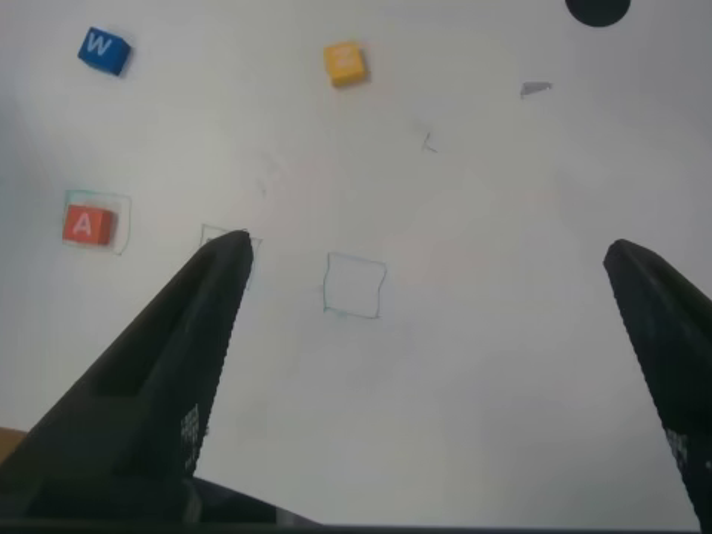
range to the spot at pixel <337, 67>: 0.41 metres
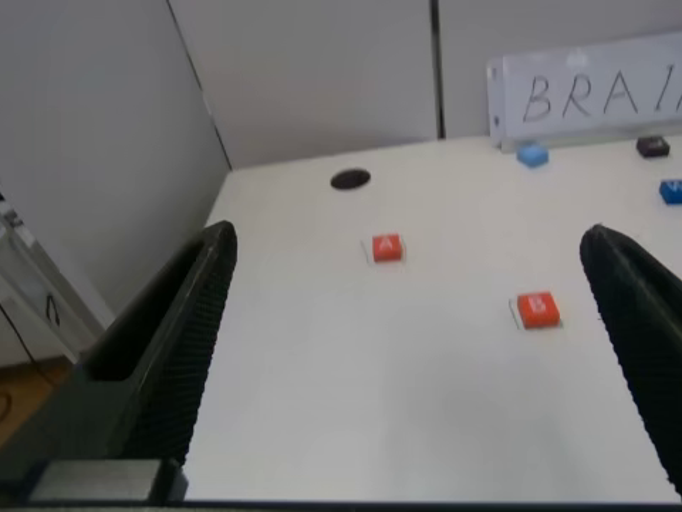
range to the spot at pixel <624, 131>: 0.61 metres
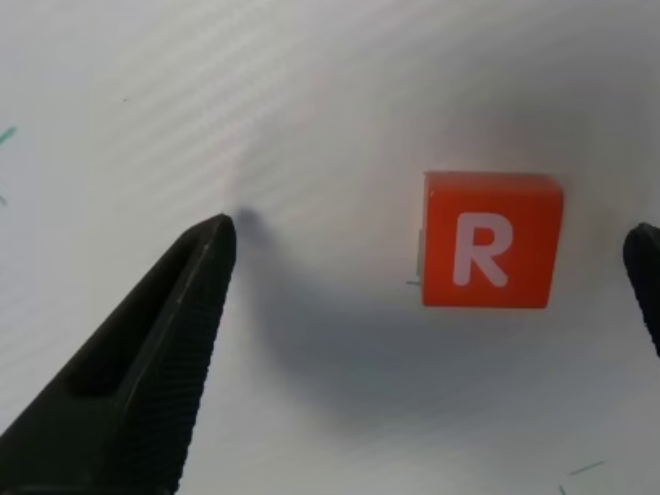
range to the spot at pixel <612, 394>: 0.14 metres
